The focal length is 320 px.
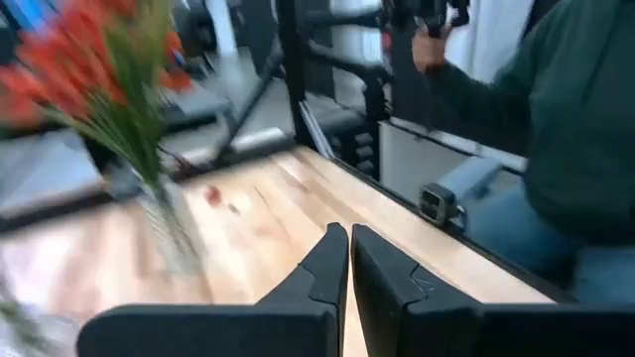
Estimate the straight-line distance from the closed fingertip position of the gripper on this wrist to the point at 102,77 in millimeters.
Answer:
330

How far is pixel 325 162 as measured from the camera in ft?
2.358

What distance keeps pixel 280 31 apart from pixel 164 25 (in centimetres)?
38.7

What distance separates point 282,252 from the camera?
1.526ft

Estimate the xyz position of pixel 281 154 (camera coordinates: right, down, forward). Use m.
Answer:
(-0.096, -0.067, 0.787)

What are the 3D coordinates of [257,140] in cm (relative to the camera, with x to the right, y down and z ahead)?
(-16.1, -10.6, 82.3)

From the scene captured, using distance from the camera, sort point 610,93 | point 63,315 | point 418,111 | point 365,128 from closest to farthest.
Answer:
point 63,315 < point 610,93 < point 365,128 < point 418,111

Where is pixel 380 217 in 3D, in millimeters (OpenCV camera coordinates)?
(96, 57, 515)

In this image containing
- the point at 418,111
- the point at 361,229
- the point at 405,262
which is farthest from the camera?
the point at 418,111

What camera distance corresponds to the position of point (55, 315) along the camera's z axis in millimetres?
399

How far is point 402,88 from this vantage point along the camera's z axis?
10.665 ft

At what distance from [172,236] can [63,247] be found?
0.846 ft

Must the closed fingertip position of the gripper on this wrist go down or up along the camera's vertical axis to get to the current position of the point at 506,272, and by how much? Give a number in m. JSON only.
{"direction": "down", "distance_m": 0.091}

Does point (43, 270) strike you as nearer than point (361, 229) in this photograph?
No

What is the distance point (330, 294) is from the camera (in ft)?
0.202

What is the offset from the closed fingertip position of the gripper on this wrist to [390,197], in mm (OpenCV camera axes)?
(113, 9, 457)

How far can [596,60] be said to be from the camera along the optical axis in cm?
46.5

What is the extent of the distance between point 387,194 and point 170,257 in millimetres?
362

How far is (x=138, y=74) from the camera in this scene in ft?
1.088

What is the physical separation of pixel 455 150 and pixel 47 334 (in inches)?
112.80

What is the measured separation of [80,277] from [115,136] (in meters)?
0.254

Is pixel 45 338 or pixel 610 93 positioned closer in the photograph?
pixel 45 338

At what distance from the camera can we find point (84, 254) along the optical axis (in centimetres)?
50.8

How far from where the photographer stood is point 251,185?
65.8cm

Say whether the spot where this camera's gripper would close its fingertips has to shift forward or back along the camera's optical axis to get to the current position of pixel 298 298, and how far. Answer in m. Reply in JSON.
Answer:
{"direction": "back", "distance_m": 0.050}

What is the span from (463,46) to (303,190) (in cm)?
244.3

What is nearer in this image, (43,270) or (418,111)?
(43,270)
